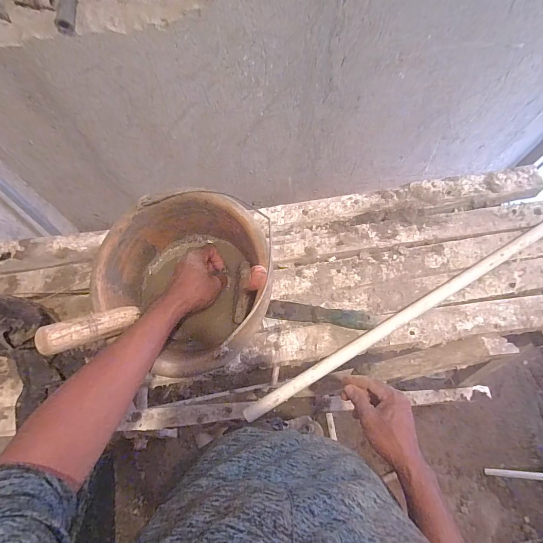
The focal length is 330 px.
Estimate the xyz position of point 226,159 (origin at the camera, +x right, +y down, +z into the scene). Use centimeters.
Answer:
(-15.3, -37.5, 112.1)

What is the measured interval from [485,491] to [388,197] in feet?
4.447

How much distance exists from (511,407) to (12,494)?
1715mm

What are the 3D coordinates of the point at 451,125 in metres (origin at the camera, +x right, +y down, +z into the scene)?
(0.622, -0.504, 1.152)

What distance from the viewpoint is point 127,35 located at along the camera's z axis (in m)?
0.692

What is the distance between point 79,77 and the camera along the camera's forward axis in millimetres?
771

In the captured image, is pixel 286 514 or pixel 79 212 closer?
pixel 286 514

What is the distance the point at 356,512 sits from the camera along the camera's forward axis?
0.919 feet

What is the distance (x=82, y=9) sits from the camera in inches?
26.89

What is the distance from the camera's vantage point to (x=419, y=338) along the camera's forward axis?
1.873ft

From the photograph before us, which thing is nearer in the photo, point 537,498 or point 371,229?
point 371,229

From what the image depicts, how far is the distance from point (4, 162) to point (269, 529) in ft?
3.819

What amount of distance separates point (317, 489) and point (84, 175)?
113.4 cm

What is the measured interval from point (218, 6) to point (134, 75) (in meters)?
0.248

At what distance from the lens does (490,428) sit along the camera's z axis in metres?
1.395

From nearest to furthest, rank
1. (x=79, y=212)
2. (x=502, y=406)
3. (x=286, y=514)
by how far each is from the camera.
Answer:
1. (x=286, y=514)
2. (x=79, y=212)
3. (x=502, y=406)

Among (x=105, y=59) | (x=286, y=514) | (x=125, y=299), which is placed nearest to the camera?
(x=286, y=514)

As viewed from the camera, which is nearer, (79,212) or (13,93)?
(13,93)

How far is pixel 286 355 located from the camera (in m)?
0.566

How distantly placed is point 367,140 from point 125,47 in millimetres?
774

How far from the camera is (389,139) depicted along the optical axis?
3.803ft

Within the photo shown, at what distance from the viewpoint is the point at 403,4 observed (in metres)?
0.753

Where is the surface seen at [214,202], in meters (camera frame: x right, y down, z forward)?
(-0.083, -0.101, 0.489)
